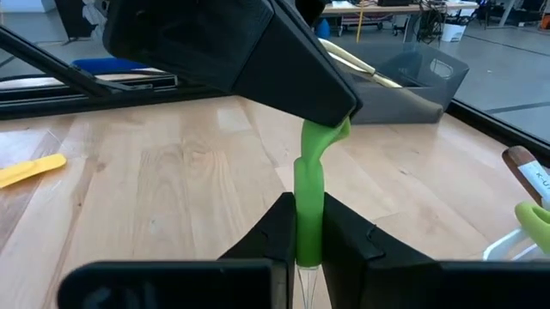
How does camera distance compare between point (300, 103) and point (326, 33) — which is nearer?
point (300, 103)

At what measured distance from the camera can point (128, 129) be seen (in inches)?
14.54

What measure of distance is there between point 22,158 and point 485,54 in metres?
4.638

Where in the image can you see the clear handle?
[307, 283]

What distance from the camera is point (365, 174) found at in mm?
302

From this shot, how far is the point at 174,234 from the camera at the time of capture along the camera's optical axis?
23.1cm

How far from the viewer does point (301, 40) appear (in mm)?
81

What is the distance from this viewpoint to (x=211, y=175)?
11.60 inches

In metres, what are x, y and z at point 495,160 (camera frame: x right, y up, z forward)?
(0.260, -0.004, 0.329)

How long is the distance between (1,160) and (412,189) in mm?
447

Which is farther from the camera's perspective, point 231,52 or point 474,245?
point 474,245

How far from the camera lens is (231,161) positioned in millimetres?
315

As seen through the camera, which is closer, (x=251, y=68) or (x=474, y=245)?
(x=251, y=68)

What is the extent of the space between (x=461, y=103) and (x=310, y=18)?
13.44 inches

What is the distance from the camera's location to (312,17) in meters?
0.187

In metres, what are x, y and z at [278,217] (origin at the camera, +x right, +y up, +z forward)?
(0.001, -0.018, 0.081)

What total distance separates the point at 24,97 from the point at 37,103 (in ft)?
0.183

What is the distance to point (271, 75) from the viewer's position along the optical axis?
8.6cm
